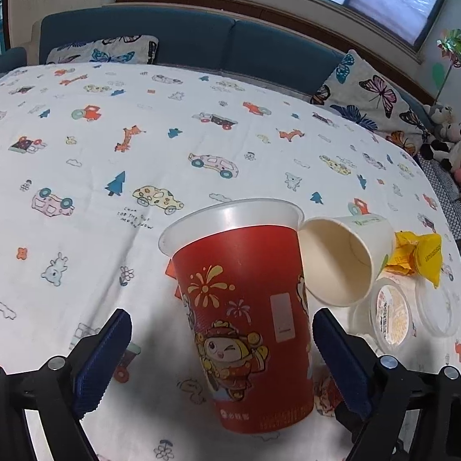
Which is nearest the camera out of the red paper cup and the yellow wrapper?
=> The red paper cup is nearer the lens.
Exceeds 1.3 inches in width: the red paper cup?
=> yes
